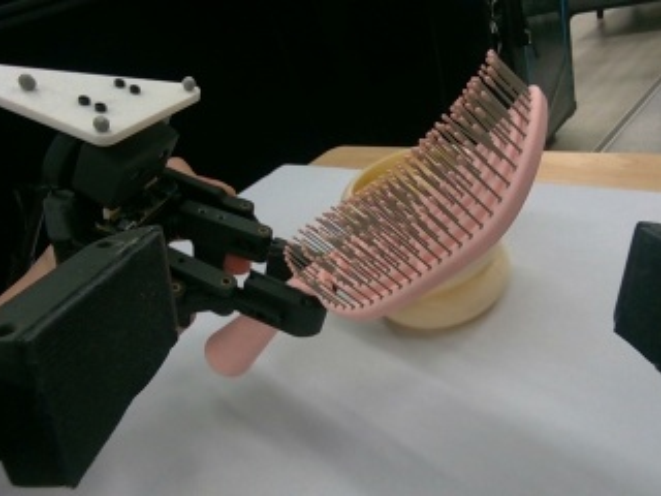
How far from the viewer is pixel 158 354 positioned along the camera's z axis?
8.5cm

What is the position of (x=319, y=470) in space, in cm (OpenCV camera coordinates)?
(-0.6, 12.4, 25.2)

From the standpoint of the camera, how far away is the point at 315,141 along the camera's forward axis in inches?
60.79

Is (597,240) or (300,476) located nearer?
(300,476)

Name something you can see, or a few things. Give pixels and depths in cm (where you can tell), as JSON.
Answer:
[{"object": "bowl", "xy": [447, 296], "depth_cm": 28.6}, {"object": "brush", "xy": [432, 218]}]

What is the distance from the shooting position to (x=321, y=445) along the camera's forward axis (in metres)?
0.264

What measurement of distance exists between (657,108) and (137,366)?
2412mm

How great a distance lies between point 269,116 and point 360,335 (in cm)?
120.6

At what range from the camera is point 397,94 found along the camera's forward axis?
1.433 m

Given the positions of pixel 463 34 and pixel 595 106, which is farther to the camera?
pixel 595 106

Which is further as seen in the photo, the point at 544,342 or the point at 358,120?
the point at 358,120

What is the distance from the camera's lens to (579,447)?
20.7 cm

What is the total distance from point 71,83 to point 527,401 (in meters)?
0.270

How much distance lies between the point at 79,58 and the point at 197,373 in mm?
1001

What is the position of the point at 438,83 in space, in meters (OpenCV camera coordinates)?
(0.348, -0.524, 1.406)

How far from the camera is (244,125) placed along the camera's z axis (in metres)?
1.375

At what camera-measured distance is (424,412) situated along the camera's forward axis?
0.840 feet

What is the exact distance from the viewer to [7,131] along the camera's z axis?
1079 millimetres
